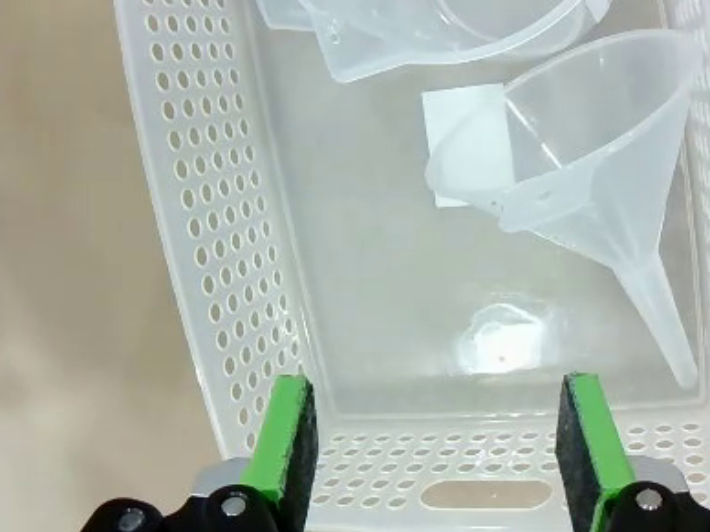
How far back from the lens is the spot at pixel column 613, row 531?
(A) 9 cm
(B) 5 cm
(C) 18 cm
(A)
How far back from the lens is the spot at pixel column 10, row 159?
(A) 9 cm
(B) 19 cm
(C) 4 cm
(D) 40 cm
(D)
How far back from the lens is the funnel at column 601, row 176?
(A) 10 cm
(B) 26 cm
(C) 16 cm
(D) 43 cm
(B)
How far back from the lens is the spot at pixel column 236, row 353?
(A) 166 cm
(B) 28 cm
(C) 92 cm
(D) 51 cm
(B)
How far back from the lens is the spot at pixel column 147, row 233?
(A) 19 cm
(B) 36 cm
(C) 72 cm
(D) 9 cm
(B)
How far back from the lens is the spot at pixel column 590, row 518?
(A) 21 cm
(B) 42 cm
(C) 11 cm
(C)
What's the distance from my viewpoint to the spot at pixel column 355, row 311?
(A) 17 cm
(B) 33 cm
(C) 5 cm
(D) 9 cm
(B)
